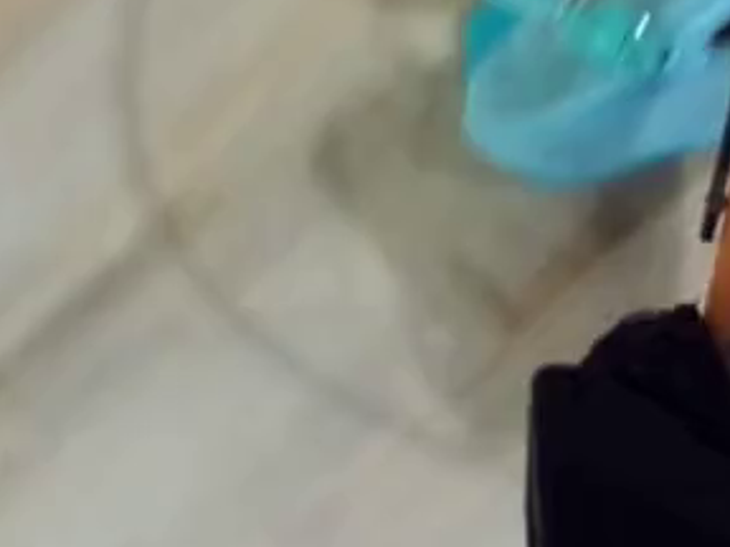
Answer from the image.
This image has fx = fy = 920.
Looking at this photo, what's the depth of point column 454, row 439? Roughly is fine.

41 cm

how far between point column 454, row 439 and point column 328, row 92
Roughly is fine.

16 cm

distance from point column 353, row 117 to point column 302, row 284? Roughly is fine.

7 cm

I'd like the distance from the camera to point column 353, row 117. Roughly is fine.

39 cm

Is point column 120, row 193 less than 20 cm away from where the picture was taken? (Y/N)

N

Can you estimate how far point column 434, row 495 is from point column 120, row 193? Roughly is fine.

19 cm

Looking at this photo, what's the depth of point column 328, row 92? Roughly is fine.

38 cm

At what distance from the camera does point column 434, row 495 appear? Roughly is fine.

42 cm

